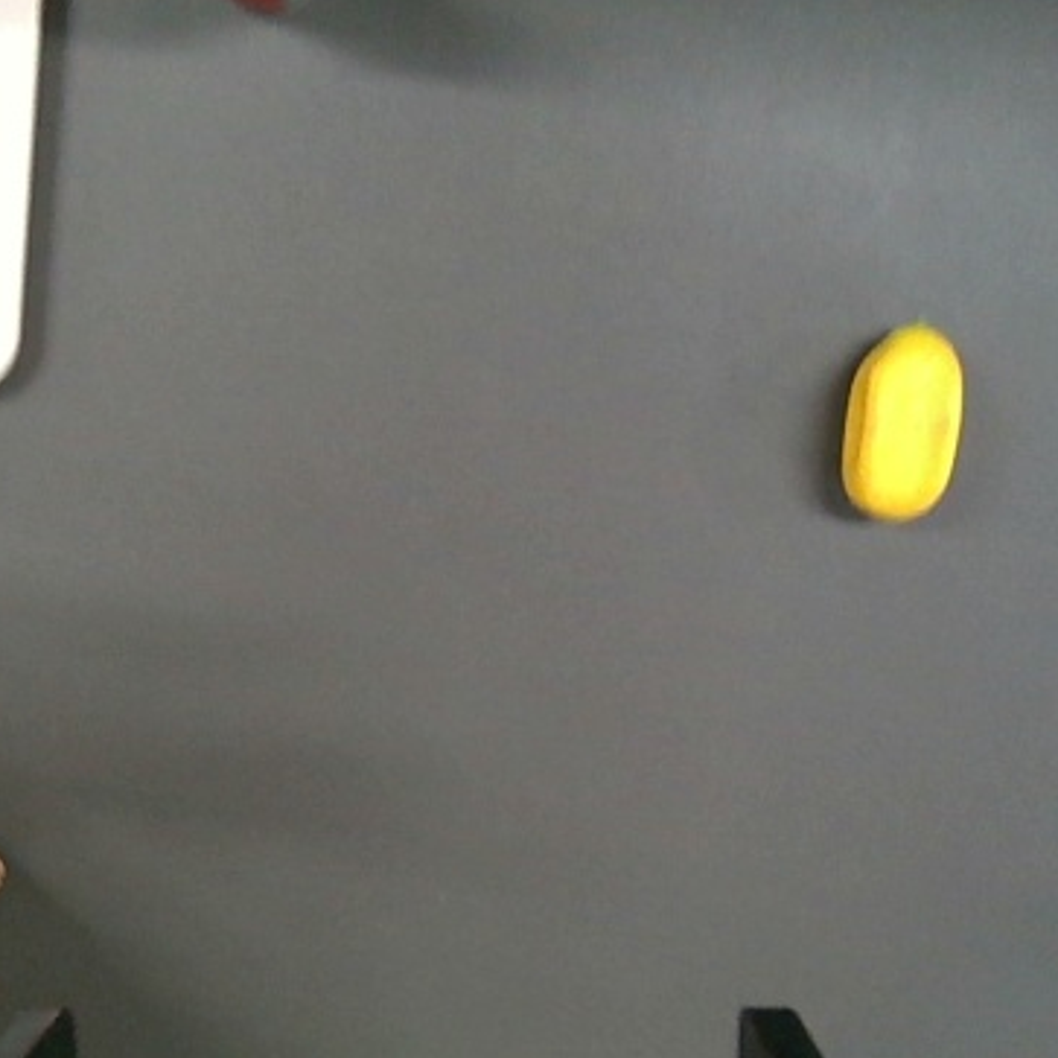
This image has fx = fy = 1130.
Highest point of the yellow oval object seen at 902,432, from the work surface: 5.2 centimeters.
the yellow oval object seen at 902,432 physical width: 4.6 centimeters.
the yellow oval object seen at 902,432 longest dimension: 8.3 centimeters.
